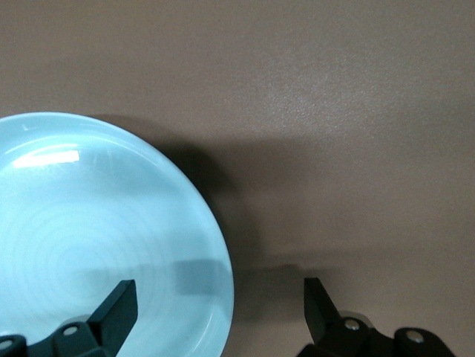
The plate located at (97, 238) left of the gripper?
yes
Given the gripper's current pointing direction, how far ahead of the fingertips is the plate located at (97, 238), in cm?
0.9 centimetres
